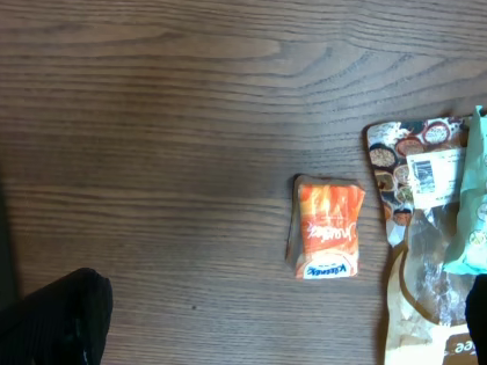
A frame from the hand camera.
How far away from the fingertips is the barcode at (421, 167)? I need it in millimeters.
209 millimeters.
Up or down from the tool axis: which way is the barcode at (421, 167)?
Down.
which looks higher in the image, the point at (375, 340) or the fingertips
The fingertips.
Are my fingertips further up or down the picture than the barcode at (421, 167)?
Down.
